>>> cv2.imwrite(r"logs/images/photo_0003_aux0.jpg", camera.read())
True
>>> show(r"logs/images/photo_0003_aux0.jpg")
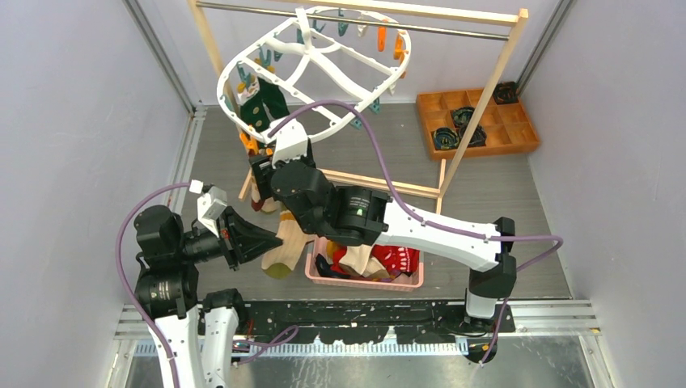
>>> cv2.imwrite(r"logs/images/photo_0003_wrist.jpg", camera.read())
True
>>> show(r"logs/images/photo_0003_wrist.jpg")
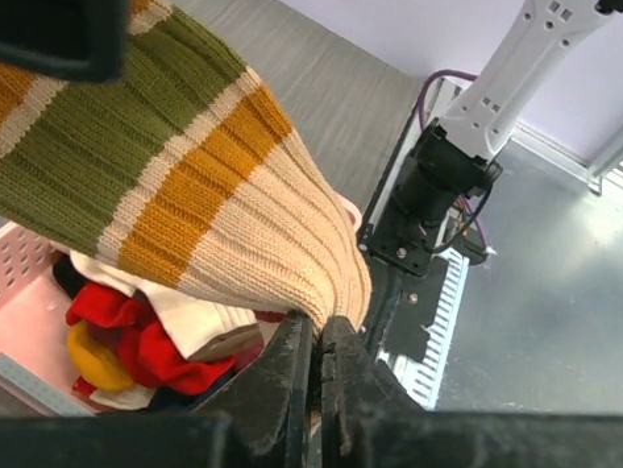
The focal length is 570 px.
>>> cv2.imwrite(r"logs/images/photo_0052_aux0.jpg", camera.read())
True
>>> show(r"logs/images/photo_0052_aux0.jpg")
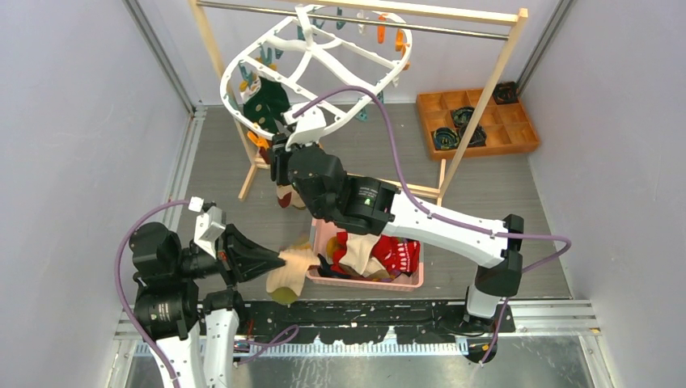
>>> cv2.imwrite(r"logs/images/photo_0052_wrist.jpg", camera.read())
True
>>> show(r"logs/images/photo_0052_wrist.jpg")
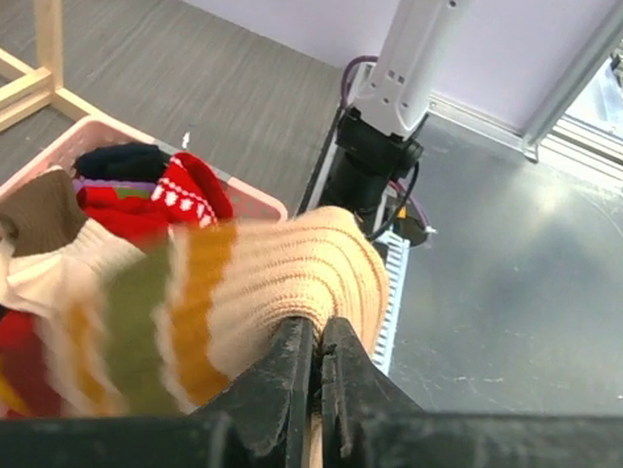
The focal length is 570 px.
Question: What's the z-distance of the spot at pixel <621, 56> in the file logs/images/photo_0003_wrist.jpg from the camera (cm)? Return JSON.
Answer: {"result_cm": 77.9}

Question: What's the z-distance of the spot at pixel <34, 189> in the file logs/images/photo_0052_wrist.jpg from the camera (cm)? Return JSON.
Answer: {"result_cm": 46.1}

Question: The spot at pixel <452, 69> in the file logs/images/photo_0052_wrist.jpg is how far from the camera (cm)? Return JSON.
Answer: {"result_cm": 87.0}

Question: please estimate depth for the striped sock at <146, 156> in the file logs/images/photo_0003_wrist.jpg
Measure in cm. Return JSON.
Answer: {"result_cm": 13.3}

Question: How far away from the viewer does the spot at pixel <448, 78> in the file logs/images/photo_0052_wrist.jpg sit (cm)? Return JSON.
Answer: {"result_cm": 88.0}

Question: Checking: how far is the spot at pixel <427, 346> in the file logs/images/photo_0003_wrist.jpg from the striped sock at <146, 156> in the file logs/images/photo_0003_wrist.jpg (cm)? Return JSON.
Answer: {"result_cm": 48.2}

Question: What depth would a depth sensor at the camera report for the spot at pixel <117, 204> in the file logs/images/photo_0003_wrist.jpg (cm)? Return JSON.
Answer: {"result_cm": 13.2}

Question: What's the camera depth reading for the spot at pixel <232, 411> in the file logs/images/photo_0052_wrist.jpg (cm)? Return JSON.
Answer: {"result_cm": 8.1}

